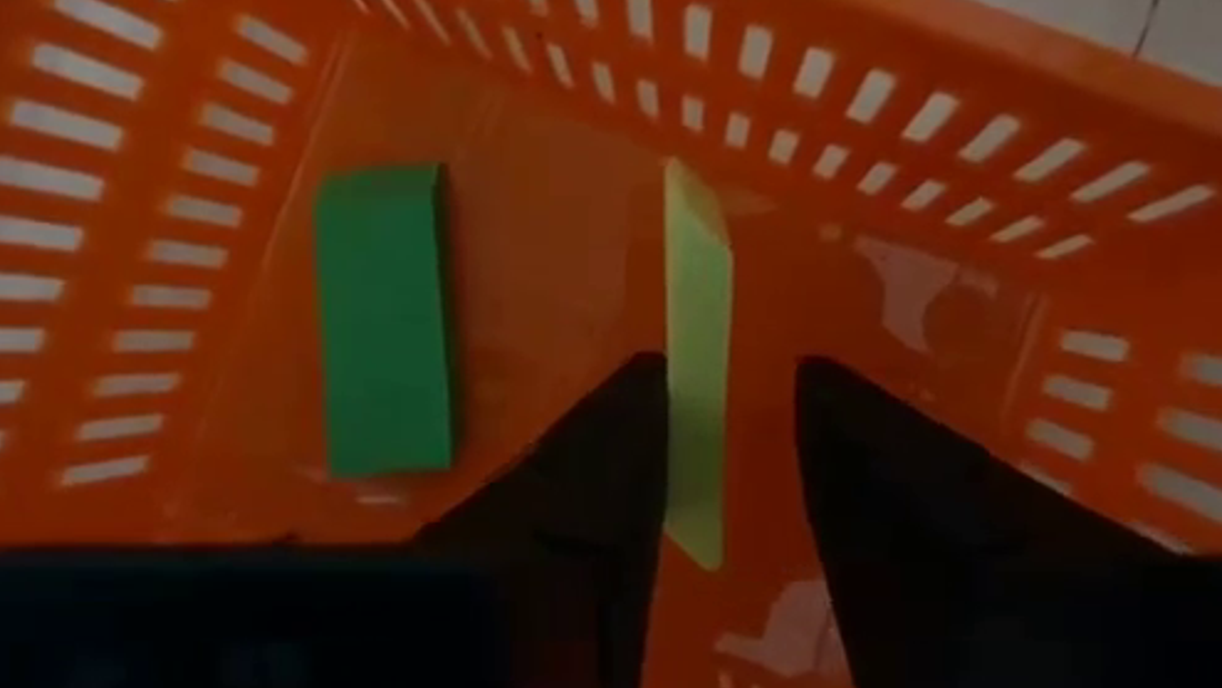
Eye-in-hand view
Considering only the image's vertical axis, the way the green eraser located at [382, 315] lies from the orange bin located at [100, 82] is down.
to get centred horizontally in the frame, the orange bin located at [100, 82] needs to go right.
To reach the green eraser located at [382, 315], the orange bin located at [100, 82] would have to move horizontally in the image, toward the right.
